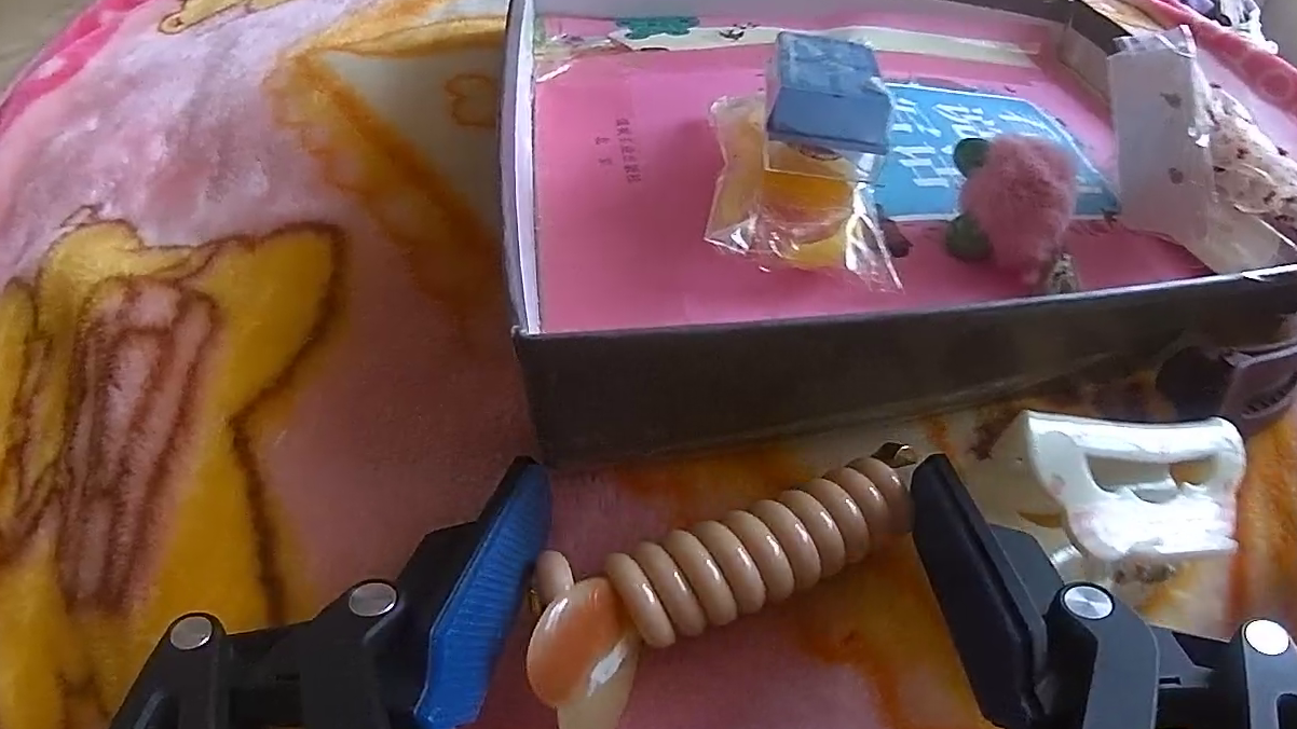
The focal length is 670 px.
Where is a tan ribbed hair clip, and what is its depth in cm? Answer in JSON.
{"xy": [727, 569], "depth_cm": 10.2}
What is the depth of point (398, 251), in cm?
16.3
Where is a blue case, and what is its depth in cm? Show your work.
Location: (823, 94)
Endpoints: (769, 90), (892, 100)
Span in pixels = √((892 - 769)² + (100 - 90)²) = 123 px
True span ≈ 3.1 cm
Depth = focal length · true span / span in pixels = 670 · 3.1 / 123 = 16.9 cm
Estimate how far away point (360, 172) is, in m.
0.183
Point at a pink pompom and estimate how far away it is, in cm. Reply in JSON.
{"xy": [1019, 190], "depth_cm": 16.4}
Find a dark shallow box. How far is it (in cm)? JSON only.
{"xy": [727, 380], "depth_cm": 11.2}
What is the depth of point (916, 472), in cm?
10.9
